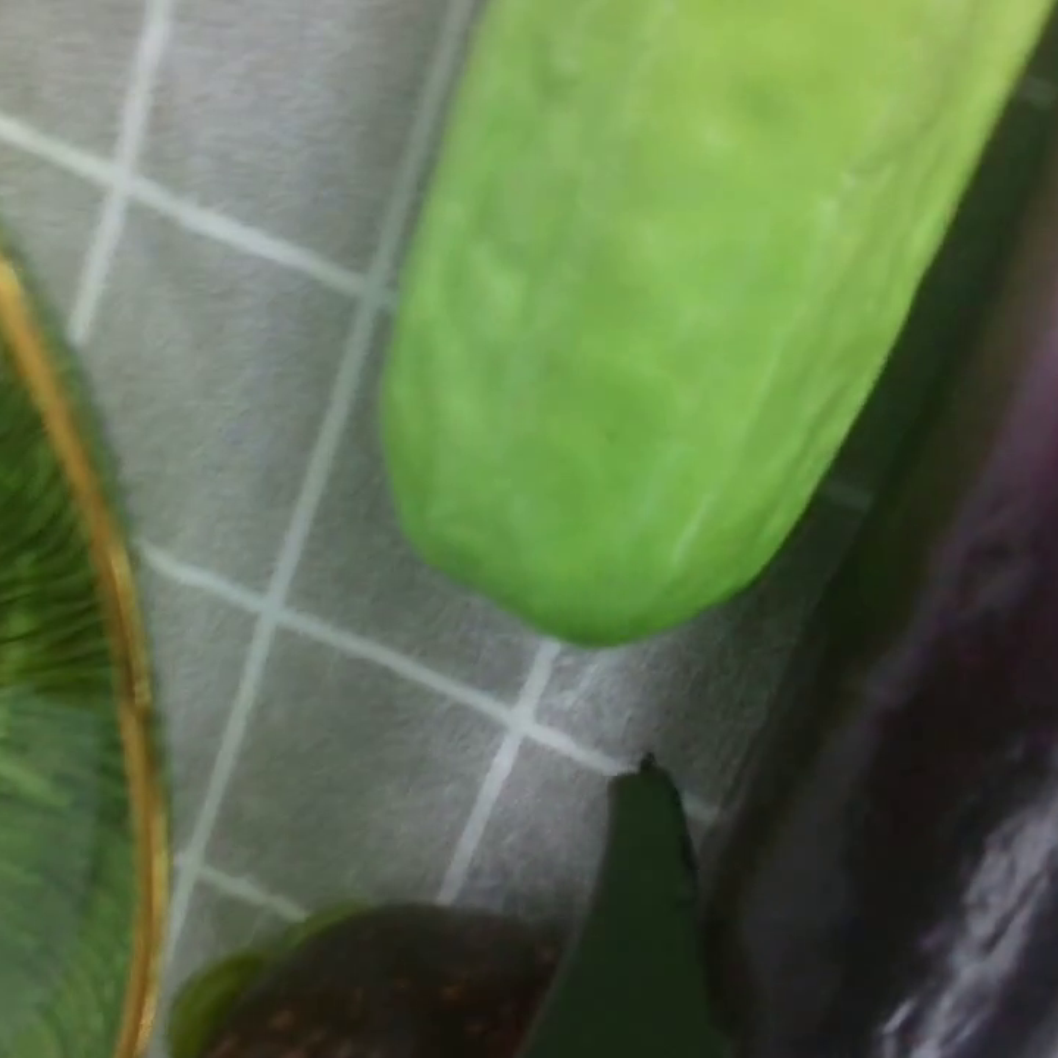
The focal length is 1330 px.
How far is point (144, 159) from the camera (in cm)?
17.9
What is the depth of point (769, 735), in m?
0.147
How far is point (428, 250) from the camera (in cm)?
13.1
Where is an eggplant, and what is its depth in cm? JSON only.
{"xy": [1057, 588], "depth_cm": 12.6}
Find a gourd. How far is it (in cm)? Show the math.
Pixel: (675, 325)
Edge pixels: (441, 148), (886, 358)
Apparent span = √((886 − 441)² + (358 − 148)²) = 492 px
Actual span ≈ 4.7 cm
Depth = focal length × actual span / apparent span = 1330 × 4.7 / 492 = 12.7 cm
